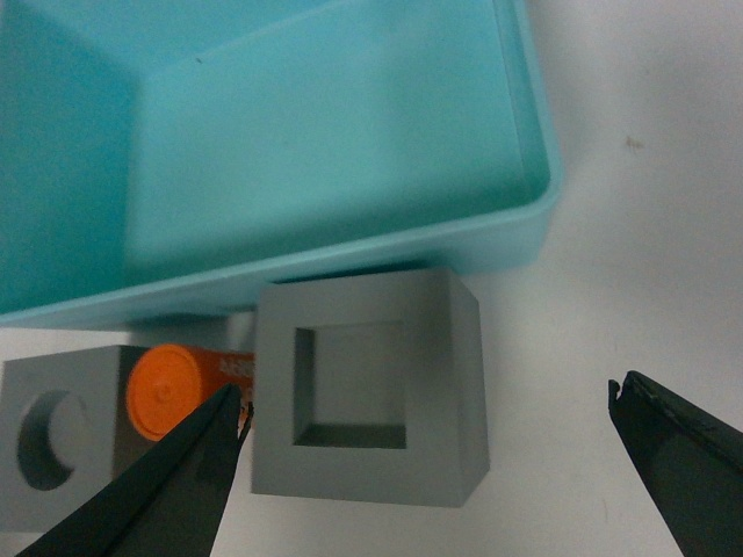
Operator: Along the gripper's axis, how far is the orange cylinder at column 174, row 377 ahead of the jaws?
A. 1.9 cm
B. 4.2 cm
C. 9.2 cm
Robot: C
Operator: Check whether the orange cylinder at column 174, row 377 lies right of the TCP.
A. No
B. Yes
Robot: A
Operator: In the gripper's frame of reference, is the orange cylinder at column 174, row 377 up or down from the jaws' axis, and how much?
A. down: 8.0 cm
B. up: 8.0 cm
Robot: A
